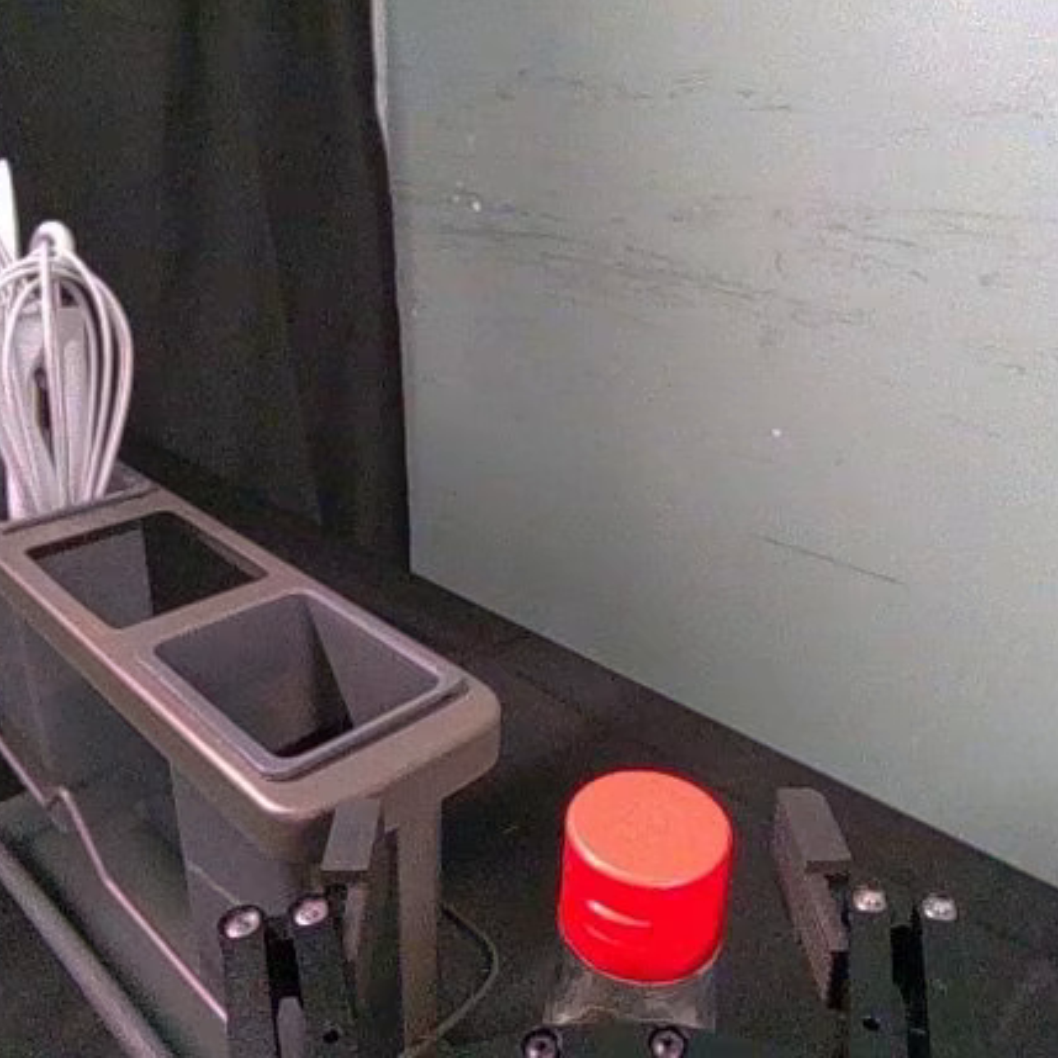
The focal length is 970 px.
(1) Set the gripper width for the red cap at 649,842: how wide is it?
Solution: Approximately 2.8 centimeters
